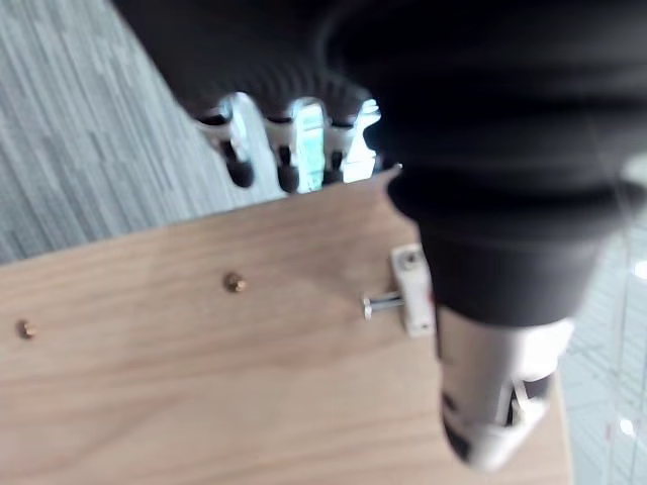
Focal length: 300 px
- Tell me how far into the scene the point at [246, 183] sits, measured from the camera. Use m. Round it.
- 0.15 m
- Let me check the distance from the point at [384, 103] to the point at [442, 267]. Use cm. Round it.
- 3 cm
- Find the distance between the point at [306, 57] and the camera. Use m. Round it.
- 0.06 m
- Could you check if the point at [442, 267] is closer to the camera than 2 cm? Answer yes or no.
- no
